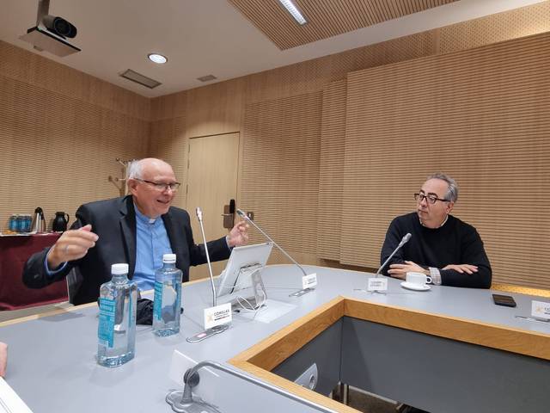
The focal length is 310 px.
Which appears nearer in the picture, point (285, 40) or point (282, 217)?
point (285, 40)

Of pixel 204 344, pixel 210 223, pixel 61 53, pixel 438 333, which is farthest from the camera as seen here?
pixel 210 223

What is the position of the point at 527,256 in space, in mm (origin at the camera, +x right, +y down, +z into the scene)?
(1920, 383, 2322)

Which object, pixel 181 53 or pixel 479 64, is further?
pixel 181 53

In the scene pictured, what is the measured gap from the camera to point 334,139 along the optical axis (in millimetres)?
3238

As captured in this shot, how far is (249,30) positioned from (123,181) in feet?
9.50

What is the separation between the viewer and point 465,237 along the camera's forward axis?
6.44ft

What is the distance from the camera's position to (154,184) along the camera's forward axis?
159 cm

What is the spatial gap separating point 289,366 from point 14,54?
4434 millimetres

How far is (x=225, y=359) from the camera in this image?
0.78 meters

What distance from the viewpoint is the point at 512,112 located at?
2.39m

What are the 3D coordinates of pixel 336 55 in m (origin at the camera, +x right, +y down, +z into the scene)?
(0.67, -1.64, 3.31)

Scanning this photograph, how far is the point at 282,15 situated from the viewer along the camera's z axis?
8.35ft

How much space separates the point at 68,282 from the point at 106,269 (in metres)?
0.18

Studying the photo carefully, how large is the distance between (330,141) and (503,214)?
5.46 ft

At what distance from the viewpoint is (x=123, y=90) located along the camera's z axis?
14.9 feet

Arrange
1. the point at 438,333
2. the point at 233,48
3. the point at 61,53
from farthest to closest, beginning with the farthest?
the point at 233,48
the point at 61,53
the point at 438,333

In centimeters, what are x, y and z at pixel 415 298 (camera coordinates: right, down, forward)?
(64, 42, 139)

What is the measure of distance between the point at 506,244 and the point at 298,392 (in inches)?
97.5

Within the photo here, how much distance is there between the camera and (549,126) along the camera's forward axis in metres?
2.28

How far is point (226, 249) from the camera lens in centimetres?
183

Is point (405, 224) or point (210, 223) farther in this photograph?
point (210, 223)

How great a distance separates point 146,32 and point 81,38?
29.9 inches
